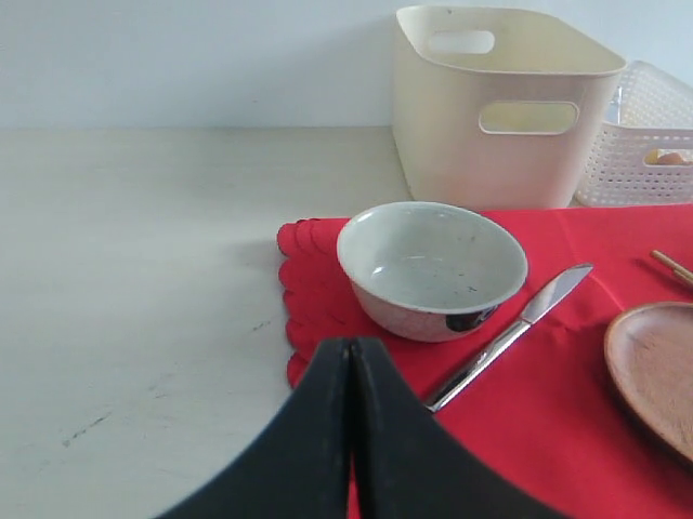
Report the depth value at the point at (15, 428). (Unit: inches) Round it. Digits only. 12
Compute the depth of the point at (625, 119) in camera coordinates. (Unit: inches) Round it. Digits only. 25
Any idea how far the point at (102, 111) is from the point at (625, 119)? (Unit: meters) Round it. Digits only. 0.61
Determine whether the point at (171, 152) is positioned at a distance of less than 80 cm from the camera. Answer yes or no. yes
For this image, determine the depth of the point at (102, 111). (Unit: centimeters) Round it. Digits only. 62
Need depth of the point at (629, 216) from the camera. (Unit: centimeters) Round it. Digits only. 48
